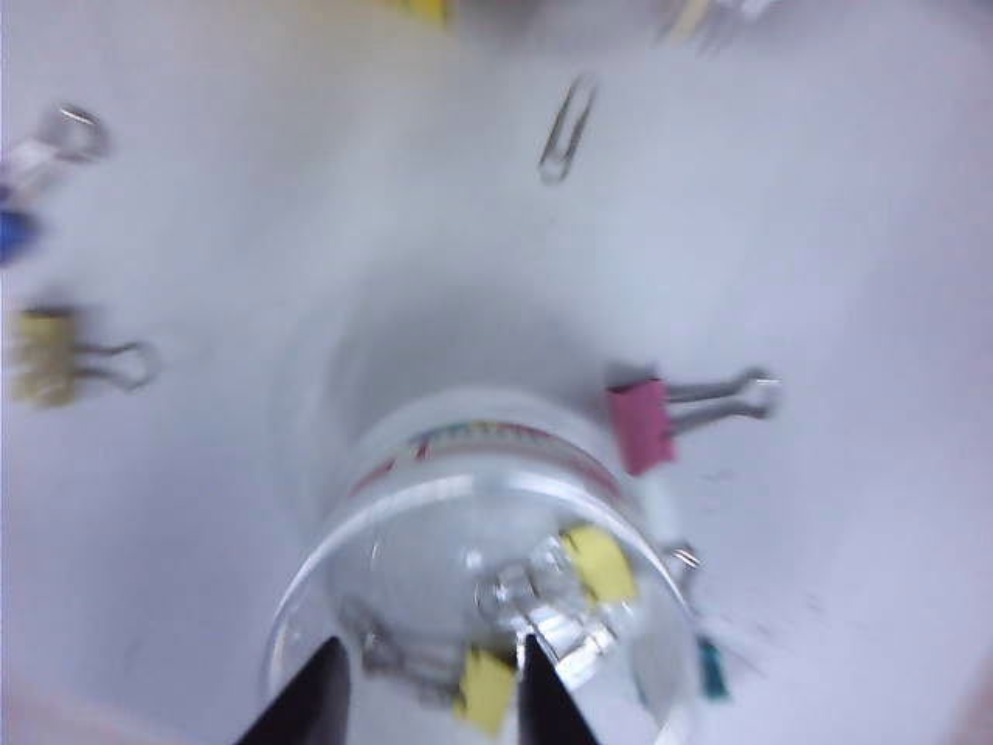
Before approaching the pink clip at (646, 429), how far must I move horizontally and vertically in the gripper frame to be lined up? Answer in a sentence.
It's 4.8 cm right and 4.1 cm down in the gripper's frame.

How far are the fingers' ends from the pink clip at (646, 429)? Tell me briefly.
Approximately 12.3 cm.

